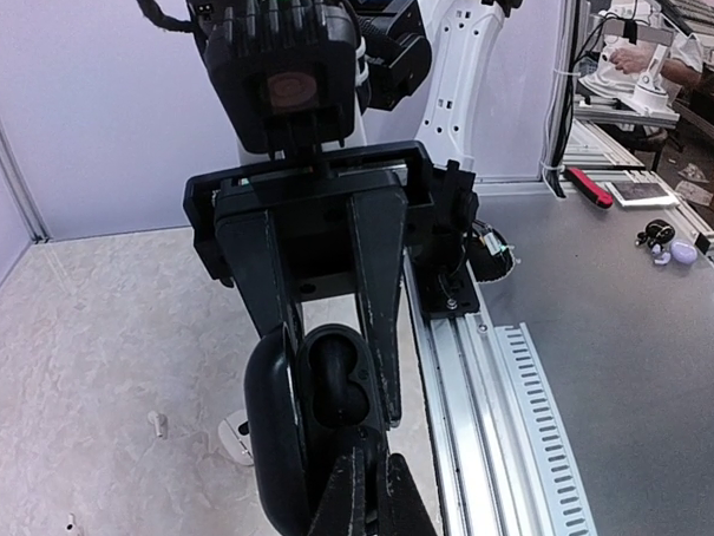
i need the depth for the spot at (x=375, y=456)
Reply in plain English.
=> Roughly 3.7 inches.
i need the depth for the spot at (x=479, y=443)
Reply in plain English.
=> Roughly 13.7 inches.
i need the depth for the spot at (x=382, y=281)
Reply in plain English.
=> Roughly 5.3 inches.
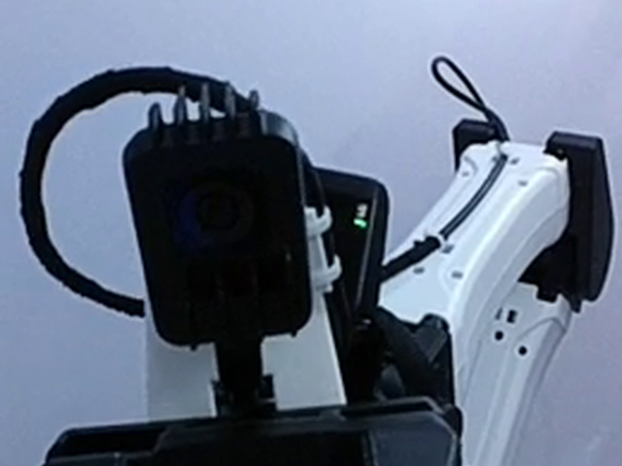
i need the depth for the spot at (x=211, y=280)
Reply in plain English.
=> Roughly 7.0 inches.
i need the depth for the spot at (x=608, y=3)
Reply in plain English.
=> Roughly 28.0 inches.
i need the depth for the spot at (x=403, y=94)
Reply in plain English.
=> Roughly 28.0 inches.
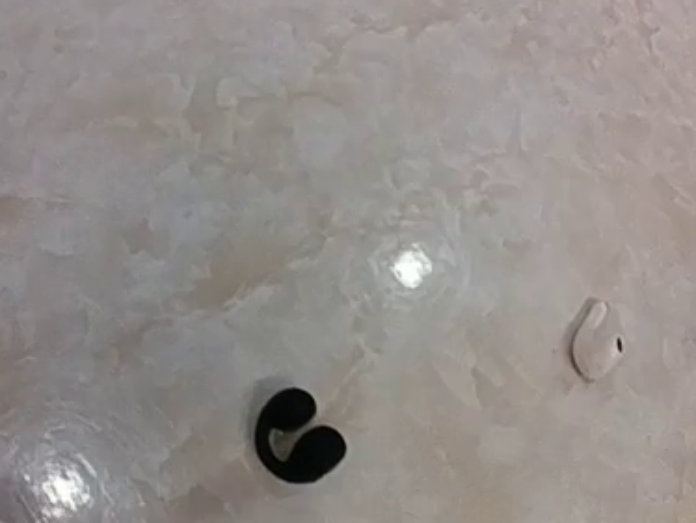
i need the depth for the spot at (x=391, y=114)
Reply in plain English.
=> Roughly 9.6 inches.
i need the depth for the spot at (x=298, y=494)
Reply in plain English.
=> Roughly 7.1 inches.
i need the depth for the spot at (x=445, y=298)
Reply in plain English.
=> Roughly 8.6 inches.
